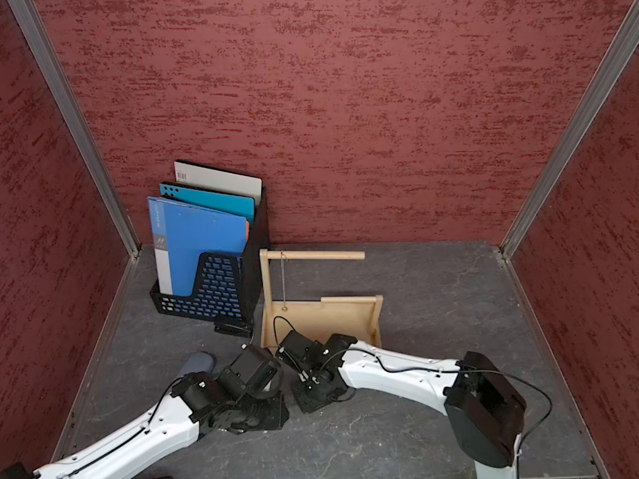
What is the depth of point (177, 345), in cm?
101.4
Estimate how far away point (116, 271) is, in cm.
120.0
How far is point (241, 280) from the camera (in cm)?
89.7
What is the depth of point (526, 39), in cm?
81.1
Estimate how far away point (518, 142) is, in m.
0.993
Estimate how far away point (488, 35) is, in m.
0.801
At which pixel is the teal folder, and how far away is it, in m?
(215, 201), 0.919 m
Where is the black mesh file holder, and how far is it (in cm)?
(230, 291), 94.2 cm
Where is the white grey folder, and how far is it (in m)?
(202, 177), 0.998 m
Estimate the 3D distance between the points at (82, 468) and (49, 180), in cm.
68.2
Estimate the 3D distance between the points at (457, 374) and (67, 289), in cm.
85.7
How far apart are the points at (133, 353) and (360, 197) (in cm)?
74.4
